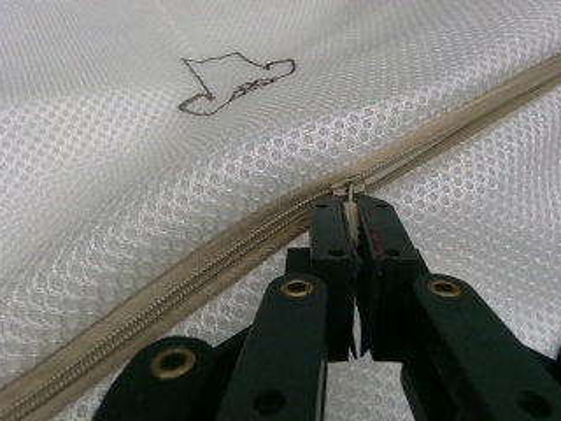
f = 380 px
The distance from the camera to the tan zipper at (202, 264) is 4 inches.
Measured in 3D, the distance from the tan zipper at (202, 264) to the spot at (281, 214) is 1 inch.
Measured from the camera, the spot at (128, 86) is 7 inches away.
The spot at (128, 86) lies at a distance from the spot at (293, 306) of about 6 inches.
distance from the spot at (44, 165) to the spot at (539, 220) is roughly 8 inches
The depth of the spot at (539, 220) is 5 inches.
